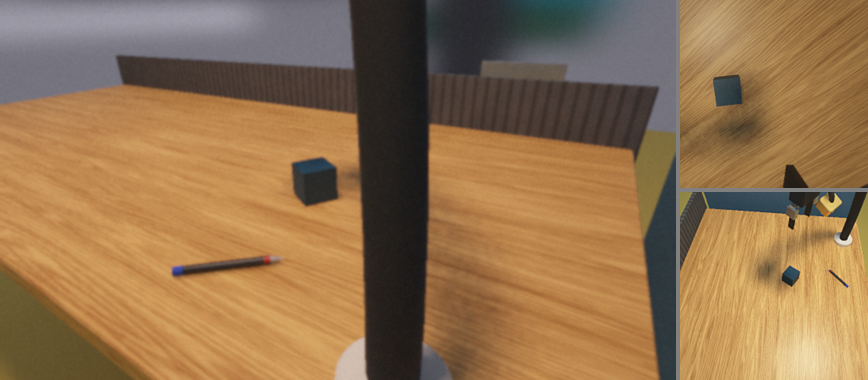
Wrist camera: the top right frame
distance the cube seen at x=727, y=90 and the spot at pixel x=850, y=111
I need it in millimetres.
329 millimeters

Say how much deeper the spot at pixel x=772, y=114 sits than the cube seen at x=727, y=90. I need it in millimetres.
97 millimeters

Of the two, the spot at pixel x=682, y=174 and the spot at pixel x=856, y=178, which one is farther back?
the spot at pixel x=856, y=178

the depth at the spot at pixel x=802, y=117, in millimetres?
469 millimeters

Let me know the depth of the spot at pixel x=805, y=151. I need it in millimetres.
496 millimeters

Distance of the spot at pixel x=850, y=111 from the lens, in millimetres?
500 millimeters

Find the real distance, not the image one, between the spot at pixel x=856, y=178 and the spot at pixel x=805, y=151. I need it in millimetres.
206 millimeters

